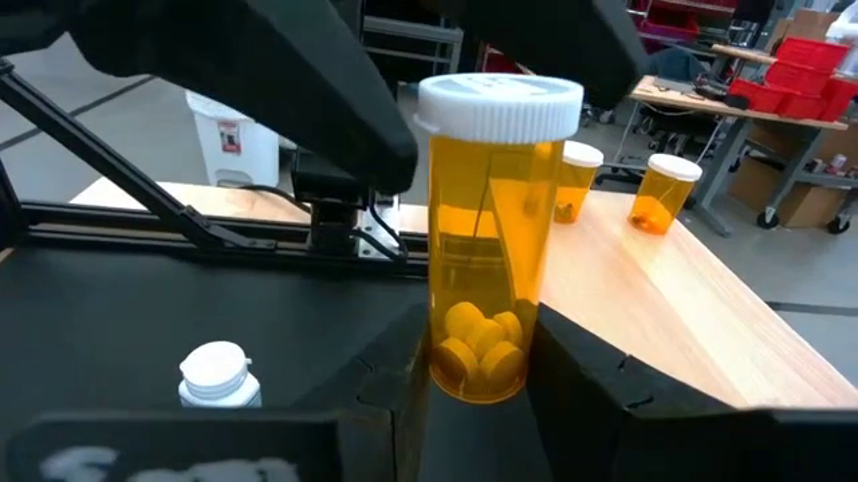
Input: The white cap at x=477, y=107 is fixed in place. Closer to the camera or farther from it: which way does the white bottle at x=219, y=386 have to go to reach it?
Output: closer
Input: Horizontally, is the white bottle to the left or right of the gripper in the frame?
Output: left
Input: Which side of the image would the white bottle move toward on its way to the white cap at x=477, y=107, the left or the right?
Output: right
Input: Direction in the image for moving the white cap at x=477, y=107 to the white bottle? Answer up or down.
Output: down
